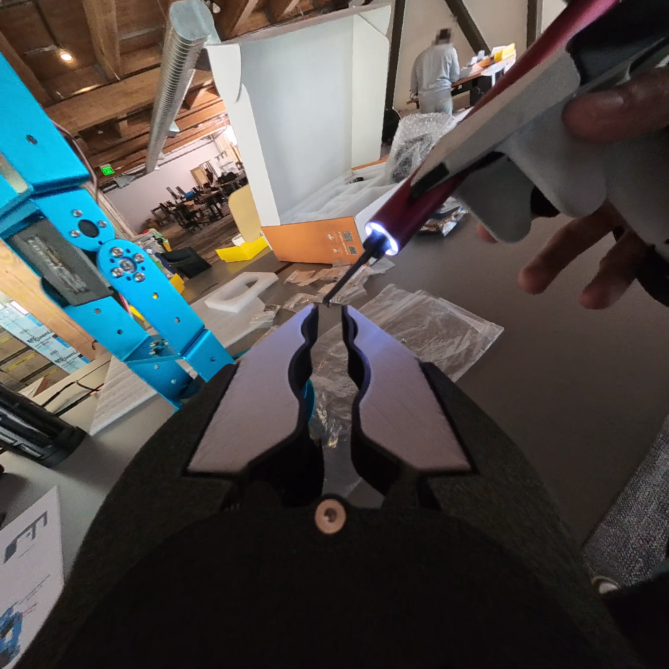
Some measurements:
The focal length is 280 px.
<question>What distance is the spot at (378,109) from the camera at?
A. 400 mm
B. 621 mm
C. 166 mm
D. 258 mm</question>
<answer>B</answer>
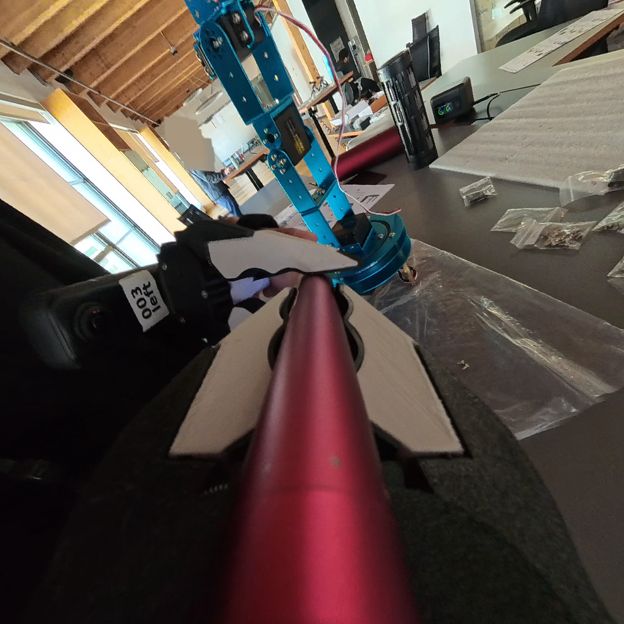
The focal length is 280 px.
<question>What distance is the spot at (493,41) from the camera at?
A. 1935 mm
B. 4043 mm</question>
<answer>B</answer>
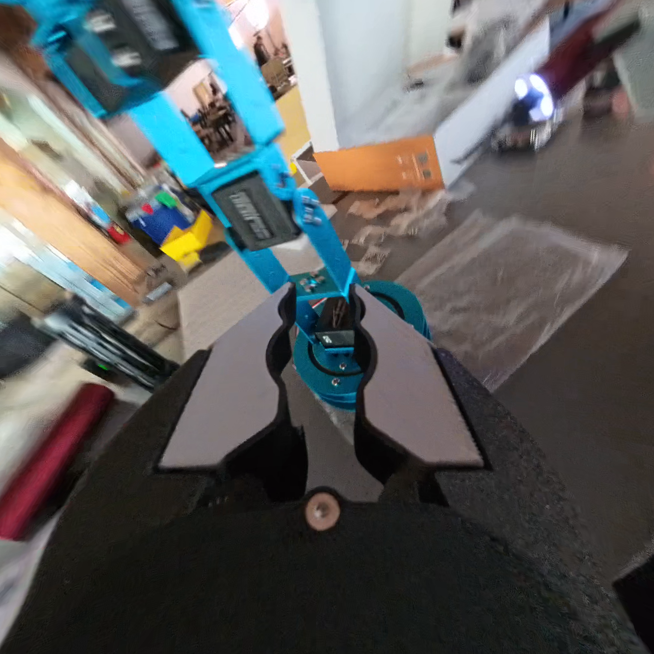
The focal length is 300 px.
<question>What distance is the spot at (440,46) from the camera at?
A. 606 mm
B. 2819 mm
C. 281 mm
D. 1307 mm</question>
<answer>A</answer>
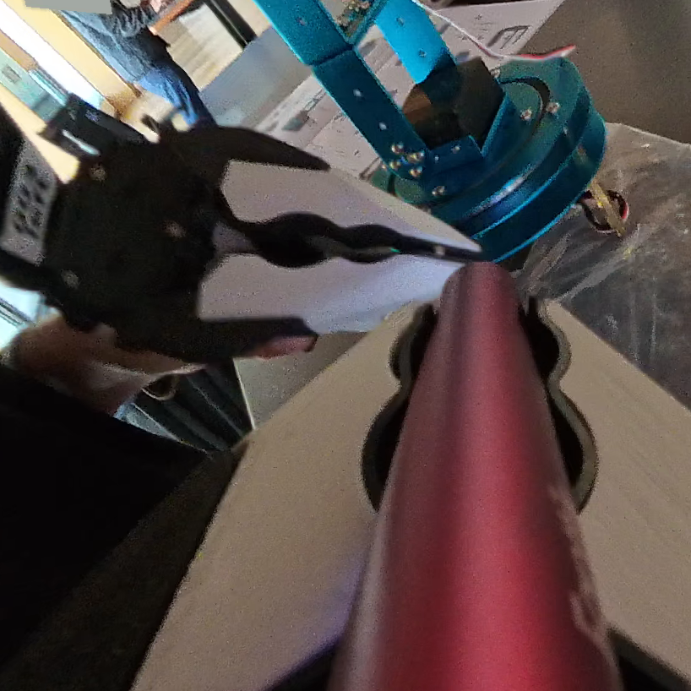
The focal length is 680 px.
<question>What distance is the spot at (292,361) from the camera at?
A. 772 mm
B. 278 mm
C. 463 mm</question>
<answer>C</answer>
